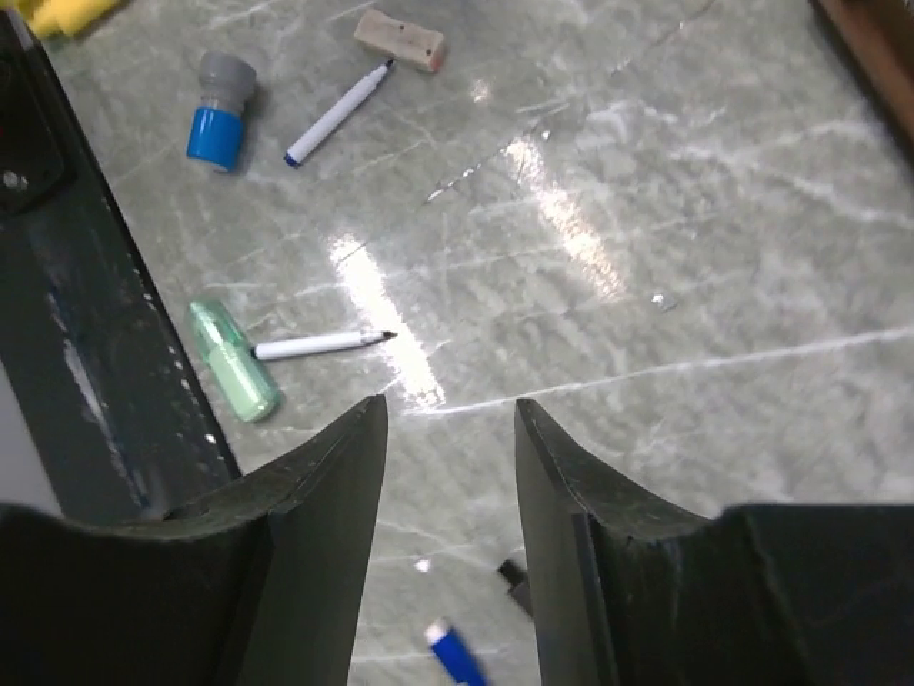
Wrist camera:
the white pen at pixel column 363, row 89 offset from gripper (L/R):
2 in to the left
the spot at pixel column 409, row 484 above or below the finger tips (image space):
below
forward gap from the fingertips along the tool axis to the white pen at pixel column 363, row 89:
10 in
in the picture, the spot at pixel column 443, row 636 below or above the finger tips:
below
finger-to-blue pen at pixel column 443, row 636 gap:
7 in
